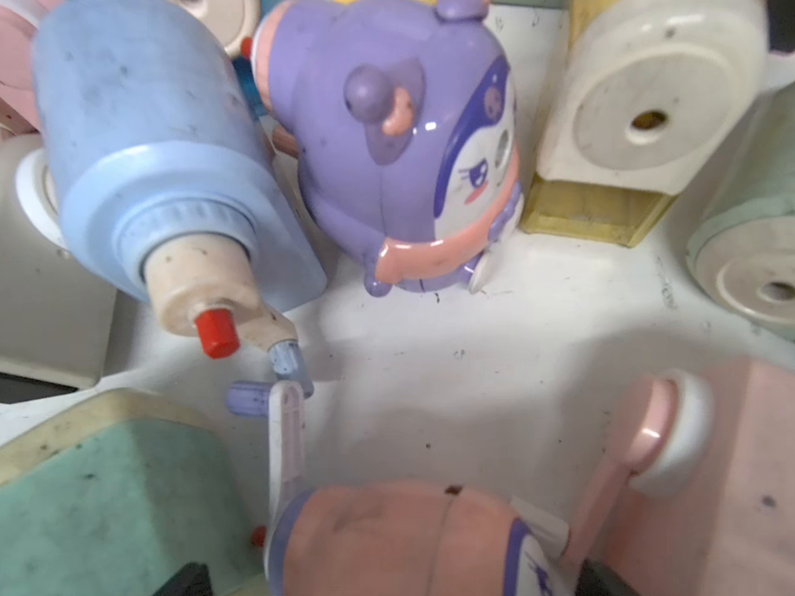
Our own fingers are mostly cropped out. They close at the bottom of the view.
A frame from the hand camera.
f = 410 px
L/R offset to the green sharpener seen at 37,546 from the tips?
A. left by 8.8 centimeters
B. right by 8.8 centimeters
A
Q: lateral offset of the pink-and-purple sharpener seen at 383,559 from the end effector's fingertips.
Left by 0.3 centimeters
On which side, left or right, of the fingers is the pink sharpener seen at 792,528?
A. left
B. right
B
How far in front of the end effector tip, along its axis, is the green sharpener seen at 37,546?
0.6 centimeters
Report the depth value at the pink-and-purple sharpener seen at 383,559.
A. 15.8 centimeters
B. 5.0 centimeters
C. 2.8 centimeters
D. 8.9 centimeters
D
